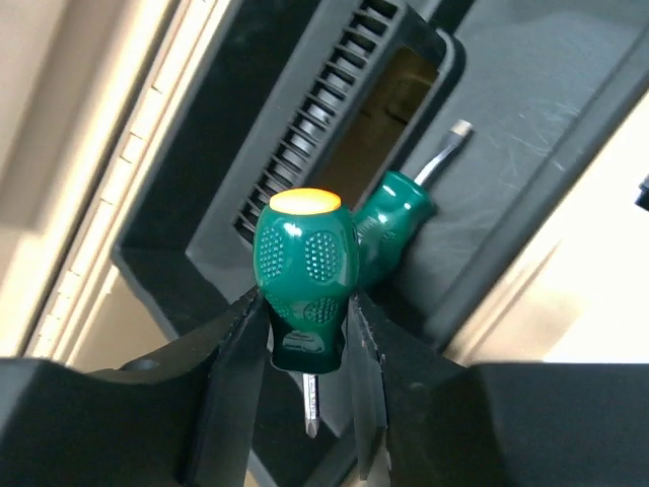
Is the spot at pixel (x=531, y=235) farther from the camera than the spot at pixel (x=398, y=101), or is it the other way around?
=> the spot at pixel (x=398, y=101)
Say which is nearer to the lens: the spot at pixel (x=230, y=385) or the spot at pixel (x=381, y=87).
=> the spot at pixel (x=230, y=385)
the spot at pixel (x=125, y=331) vs the spot at pixel (x=428, y=357), which is further away
=> the spot at pixel (x=125, y=331)
Camera-to-spot at pixel (x=317, y=197) range?
=> about 12.5cm
If you stretched a string from the spot at pixel (x=317, y=197) straight to the spot at pixel (x=428, y=357), how long would it be?
=> about 6.2cm
